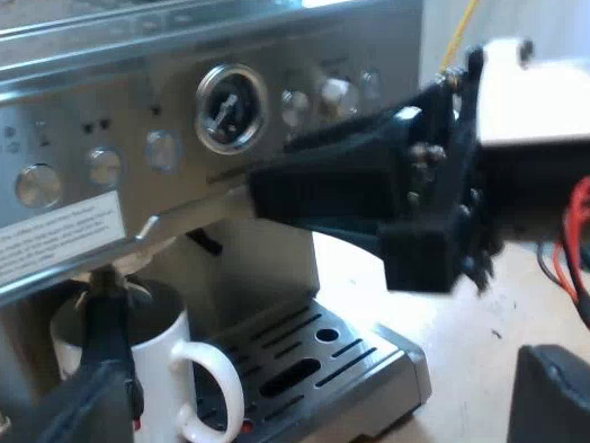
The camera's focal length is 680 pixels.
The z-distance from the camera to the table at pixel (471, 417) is 542 millimeters.
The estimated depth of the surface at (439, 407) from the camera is 551 millimeters.
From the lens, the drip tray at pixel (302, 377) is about 505 millimeters away.
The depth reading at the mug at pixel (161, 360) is 398 millimeters.
